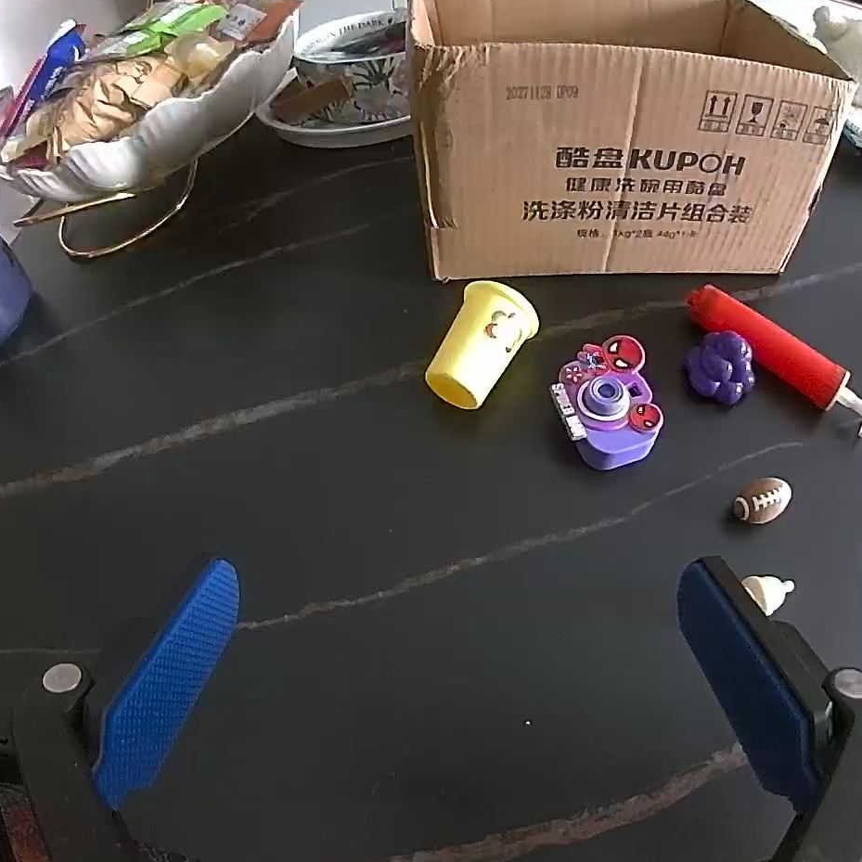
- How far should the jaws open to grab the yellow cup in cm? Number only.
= 3.3
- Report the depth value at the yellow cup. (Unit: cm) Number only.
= 27.6
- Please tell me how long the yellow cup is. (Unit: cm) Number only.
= 6.4
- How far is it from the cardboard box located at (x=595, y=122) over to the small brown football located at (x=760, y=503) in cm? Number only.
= 19.4
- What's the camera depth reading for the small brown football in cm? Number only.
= 23.1
